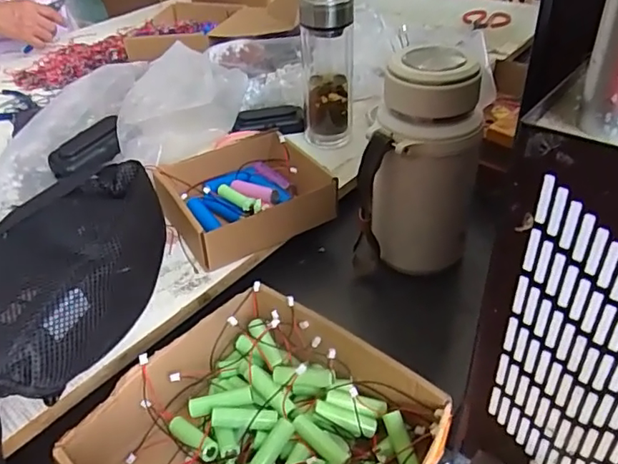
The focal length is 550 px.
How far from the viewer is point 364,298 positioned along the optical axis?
0.611 meters

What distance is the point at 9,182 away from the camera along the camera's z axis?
631 millimetres

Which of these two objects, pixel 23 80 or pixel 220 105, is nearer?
pixel 220 105

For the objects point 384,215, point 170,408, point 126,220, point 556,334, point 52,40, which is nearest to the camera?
point 556,334

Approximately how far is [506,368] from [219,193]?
1.593ft

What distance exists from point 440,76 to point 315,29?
245 millimetres

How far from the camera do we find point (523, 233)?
142 millimetres

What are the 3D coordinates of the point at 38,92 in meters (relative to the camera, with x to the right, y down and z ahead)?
(-0.472, -0.245, 0.945)

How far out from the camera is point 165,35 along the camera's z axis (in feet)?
3.099

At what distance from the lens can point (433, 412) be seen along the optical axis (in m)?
0.398

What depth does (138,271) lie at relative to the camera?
49.0 centimetres

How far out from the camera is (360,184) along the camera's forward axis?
54.6 centimetres

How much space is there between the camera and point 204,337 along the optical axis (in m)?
0.464

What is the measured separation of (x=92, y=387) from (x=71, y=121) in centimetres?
40.0

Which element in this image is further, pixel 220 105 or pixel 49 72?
pixel 49 72

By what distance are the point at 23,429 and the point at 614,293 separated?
430mm

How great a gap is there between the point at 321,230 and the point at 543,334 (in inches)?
18.65

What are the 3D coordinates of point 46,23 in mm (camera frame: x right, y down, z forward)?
(-514, -408, 1053)

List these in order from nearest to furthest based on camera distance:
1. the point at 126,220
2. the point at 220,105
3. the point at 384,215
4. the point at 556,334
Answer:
the point at 556,334 → the point at 126,220 → the point at 384,215 → the point at 220,105

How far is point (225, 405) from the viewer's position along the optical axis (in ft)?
1.388

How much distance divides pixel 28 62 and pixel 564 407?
114.1cm

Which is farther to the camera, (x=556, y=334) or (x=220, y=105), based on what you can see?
(x=220, y=105)

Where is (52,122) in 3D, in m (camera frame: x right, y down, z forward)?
(-0.339, -0.145, 0.715)
